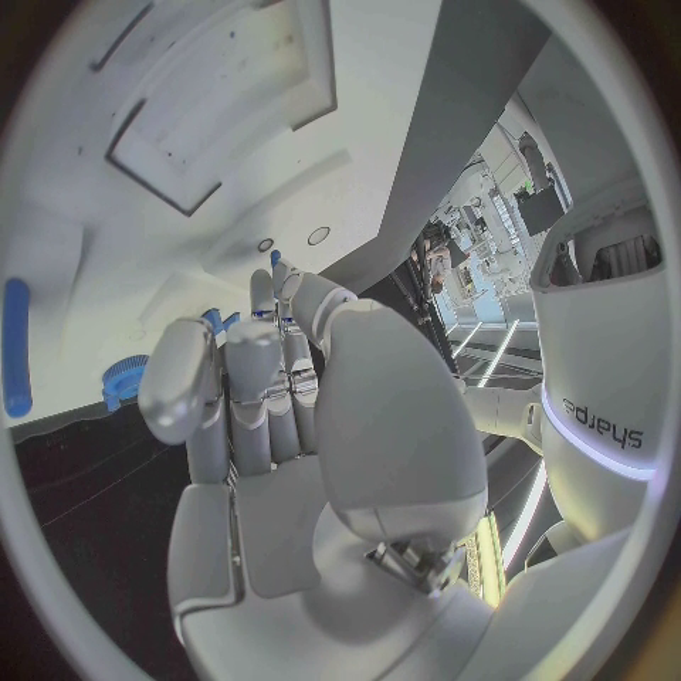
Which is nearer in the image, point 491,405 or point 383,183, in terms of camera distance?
point 383,183

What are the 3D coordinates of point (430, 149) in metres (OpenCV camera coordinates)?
(0.090, -0.143, 0.132)

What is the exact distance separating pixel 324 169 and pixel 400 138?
6.5 centimetres

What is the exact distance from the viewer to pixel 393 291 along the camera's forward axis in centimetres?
69.5

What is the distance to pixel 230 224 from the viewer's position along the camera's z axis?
9.5cm

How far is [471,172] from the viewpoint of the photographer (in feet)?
5.353

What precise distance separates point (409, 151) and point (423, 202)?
0.463ft

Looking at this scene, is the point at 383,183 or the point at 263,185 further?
the point at 383,183

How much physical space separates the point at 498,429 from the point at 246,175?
546 millimetres

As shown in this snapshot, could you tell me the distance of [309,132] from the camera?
0.072m

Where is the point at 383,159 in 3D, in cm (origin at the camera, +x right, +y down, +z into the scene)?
(3.8, -11.1, 11.9)

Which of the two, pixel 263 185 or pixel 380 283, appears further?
pixel 380 283

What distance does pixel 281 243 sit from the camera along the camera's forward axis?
142 mm

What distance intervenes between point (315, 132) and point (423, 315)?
0.693 m

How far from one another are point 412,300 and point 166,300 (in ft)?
2.382

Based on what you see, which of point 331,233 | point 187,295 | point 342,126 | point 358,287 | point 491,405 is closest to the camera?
point 342,126

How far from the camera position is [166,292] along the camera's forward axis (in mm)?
102

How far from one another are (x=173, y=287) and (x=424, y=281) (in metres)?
0.705

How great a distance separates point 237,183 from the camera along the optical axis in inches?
2.93

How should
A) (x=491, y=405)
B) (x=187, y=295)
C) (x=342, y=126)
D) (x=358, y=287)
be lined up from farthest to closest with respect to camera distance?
(x=358, y=287)
(x=491, y=405)
(x=187, y=295)
(x=342, y=126)

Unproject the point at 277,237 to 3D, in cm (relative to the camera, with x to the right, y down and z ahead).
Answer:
(-4.2, -6.1, 13.2)

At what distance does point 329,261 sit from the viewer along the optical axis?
0.245 m

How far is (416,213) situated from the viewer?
268 mm
